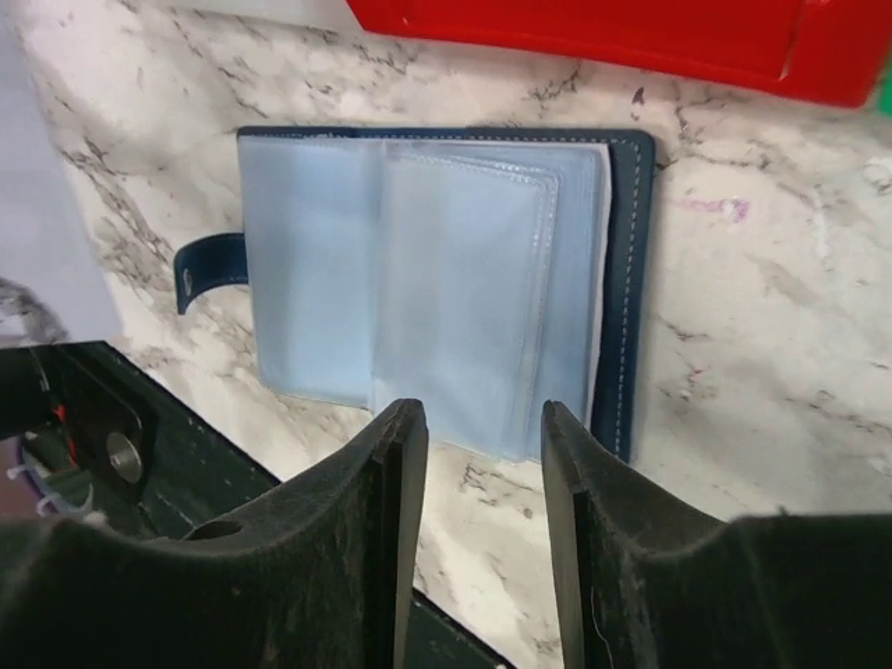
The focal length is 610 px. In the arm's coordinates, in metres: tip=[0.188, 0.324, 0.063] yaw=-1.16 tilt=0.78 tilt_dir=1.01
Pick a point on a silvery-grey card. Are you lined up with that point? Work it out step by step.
Silvery-grey card: at (9, 289)
Where the gripper would land if it went straight down: (551, 370)
Error right in the image ≈ -0.082 m
Error up in the image ≈ 0.035 m
Image right, in the arm's axes = (cos(yaw), sin(yaw)) = (cos(-1.16), sin(-1.16)) = (0.399, -0.917)
Image up, in the arm's axes = (-sin(yaw), cos(yaw)) = (0.917, 0.399)
Move = error right * image right + error up * image up = -0.082 * (0.399, -0.917) + 0.035 * (0.917, 0.399) = (-0.001, 0.089) m
Target = tip + move = (0.188, 0.324) + (-0.001, 0.089) = (0.187, 0.413) m
Distance to move = sqrt((-0.001)^2 + 0.089^2) = 0.089 m
Lined up (within 0.02 m)? 0.089 >= 0.02, so no
